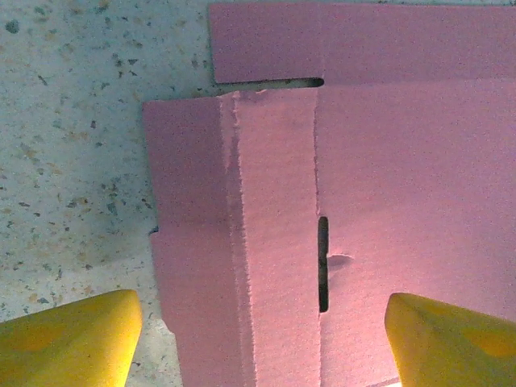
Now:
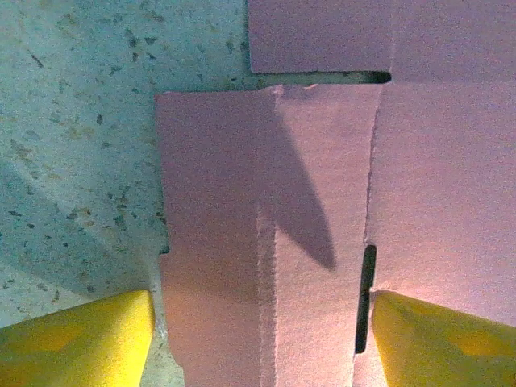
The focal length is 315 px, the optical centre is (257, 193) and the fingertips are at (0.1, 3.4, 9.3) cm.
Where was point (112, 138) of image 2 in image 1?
[104, 139]
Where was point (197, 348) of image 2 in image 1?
[185, 314]
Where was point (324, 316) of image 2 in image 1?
[289, 278]
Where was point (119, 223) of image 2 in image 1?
[112, 209]
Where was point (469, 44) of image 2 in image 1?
[380, 54]
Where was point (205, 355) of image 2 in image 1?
[192, 320]
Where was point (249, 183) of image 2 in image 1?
[219, 169]
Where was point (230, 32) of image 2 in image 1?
[195, 53]
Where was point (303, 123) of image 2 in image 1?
[258, 119]
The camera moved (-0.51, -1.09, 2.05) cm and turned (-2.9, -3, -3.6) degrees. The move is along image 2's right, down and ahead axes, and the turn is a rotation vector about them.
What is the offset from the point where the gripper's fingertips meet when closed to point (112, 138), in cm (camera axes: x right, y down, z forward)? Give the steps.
Same point in image 1: (104, 139)
Lens distortion: small
Without the rotation = (104, 139) rotated by (2.9, 3, 3.6) degrees = (126, 115)
Shift in y = 115 - 138 = -23 px
Pixels from centre = 115 - 193 = -78 px
Depth = (focal length · move down - pixels from centre · move ahead) / shift = (315 · (-1.09) - (-78) · 2.05) / (-23) = (-343.35 - (-159.9)) / (-23) = -183.45 / (-23) = 8.0 cm
Right of the camera = (x - centre x) · depth / focal length = (112 - 257) · 8.0 / 315 = -3.7 cm
Down from the camera = (y - centre y) · depth / focal length = (138 - 193) · 8.0 / 315 = -1.4 cm
Offset = (right, down, depth) - fingertips = (-3.7, -1.4, 8.0) - (0.1, 3.4, 9.3) = (-3.8, -4.8, -1.3) cm
Between the fingers? no
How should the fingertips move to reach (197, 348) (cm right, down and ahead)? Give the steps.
Same point in image 1: (185, 314)
Lens distortion: small
Without the rotation = (185, 314) rotated by (2.9, 3, 3.6) degrees = (197, 291)
Shift in y = 291 - 348 = -57 px
Pixels from centre = 291 - 193 = 98 px
Depth = (focal length · move down - pixels from centre · move ahead) / shift = (315 · (-1.09) - 98 · 2.05) / (-57) = (-343.35 - 200.9) / (-57) = -544.25 / (-57) = 9.5 cm
Right of the camera = (x - centre x) · depth / focal length = (197 - 257) · 9.5 / 315 = -1.8 cm
Down from the camera = (y - centre y) · depth / focal length = (348 - 193) · 9.5 / 315 = 4.7 cm
Offset = (right, down, depth) - fingertips = (-1.8, 4.7, 9.5) - (0.1, 3.4, 9.3) = (-1.9, 1.3, 0.2) cm
Between the fingers? maybe
